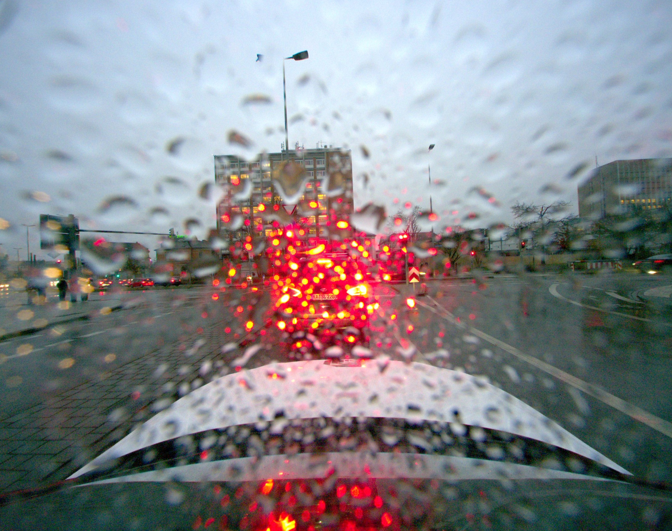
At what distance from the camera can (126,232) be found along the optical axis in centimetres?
2144

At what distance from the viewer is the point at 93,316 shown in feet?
33.4

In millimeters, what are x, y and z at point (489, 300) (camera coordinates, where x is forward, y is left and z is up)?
(9978, -5908, -1412)

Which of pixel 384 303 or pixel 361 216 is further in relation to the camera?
pixel 361 216

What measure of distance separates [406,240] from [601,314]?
7.27 meters

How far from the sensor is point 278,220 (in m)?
12.6

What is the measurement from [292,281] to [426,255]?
9094 millimetres

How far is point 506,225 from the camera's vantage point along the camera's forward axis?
4670 cm

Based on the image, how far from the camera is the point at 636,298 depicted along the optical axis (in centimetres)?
910

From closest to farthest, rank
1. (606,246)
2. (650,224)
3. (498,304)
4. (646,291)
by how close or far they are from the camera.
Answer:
1. (498,304)
2. (646,291)
3. (650,224)
4. (606,246)

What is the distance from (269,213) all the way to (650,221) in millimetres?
65944

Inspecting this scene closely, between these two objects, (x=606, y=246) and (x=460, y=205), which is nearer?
(x=460, y=205)

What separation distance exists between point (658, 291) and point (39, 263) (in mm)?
88092

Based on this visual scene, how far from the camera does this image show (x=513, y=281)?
15.7m

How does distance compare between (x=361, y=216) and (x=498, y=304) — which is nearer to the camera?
(x=498, y=304)

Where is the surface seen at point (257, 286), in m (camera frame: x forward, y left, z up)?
(29.16, 9.70, -2.53)

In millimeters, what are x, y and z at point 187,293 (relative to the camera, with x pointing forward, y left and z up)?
(54675, 33308, -6421)

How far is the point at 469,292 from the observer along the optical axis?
38.4ft

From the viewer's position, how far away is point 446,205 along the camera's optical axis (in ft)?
39.0

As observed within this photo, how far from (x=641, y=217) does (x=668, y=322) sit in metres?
72.8

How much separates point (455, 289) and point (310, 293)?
9.29 metres

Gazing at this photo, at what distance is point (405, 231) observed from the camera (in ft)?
50.9

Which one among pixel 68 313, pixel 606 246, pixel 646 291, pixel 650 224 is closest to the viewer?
pixel 646 291
